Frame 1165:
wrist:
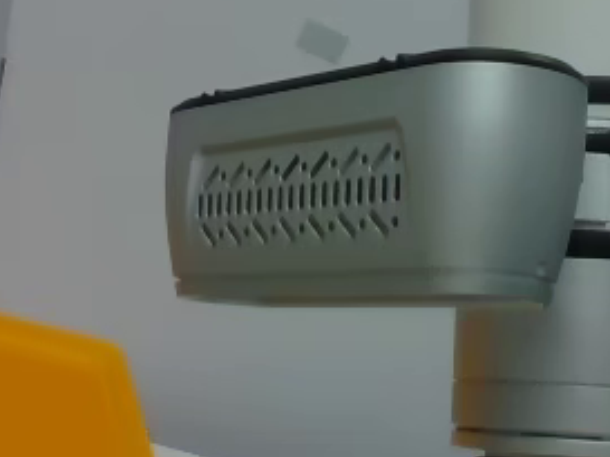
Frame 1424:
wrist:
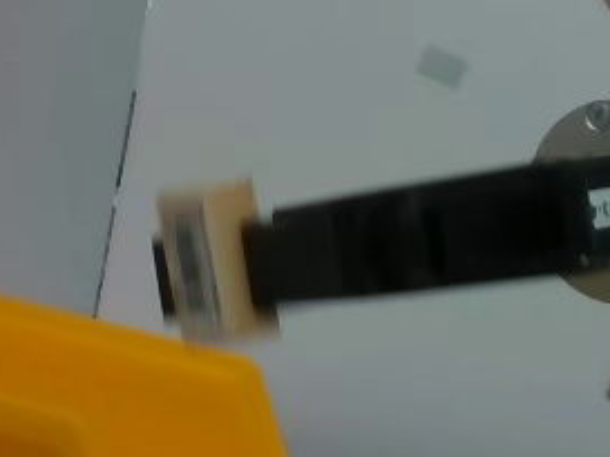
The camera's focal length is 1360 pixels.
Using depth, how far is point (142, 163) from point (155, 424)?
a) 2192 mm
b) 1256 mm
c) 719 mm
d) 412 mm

d

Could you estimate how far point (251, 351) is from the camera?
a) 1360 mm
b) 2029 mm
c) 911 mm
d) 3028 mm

c

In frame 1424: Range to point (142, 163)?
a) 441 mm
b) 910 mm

b

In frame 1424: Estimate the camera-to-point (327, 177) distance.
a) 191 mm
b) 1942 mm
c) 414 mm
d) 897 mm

d

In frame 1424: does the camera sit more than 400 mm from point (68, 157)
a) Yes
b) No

a

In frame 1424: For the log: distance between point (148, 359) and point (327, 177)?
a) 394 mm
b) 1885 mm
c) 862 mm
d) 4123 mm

a

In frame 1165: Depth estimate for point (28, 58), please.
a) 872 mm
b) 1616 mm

a

